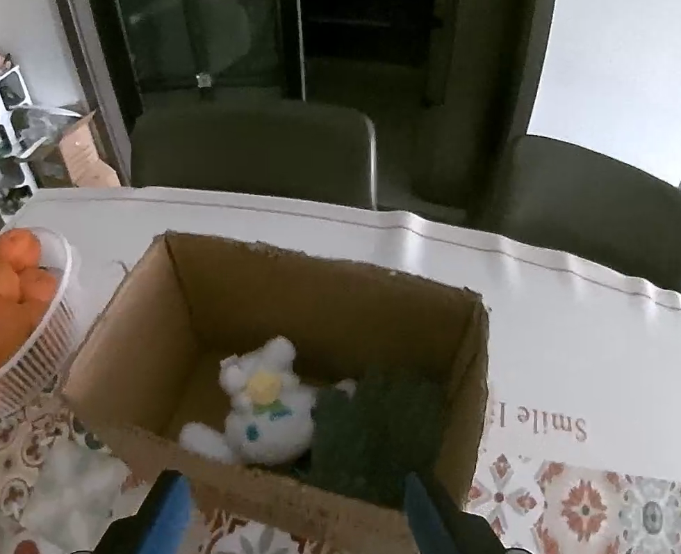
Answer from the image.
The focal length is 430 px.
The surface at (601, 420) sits 36 centimeters from the camera.
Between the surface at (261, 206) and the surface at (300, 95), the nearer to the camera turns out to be the surface at (261, 206).
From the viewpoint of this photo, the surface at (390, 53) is 264 centimeters away.
